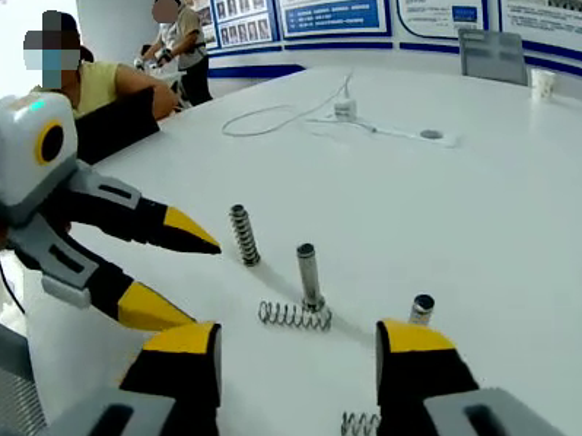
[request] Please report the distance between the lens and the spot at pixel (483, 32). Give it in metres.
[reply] It's roughly 1.275 m from the lens.
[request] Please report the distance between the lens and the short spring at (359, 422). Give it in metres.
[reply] It's roughly 0.146 m from the lens.
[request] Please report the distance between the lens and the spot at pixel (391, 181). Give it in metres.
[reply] It's roughly 0.353 m from the lens.
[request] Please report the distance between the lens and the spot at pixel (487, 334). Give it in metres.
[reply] It's roughly 0.170 m from the lens.
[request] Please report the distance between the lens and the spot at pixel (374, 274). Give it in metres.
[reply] It's roughly 0.241 m from the lens.
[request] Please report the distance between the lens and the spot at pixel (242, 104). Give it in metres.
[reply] It's roughly 0.774 m from the lens.
